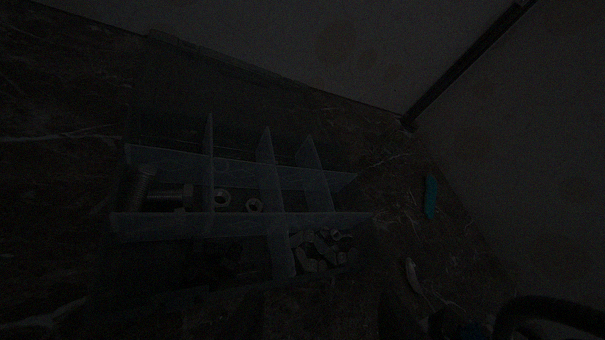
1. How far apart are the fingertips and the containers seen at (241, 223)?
0.168 metres
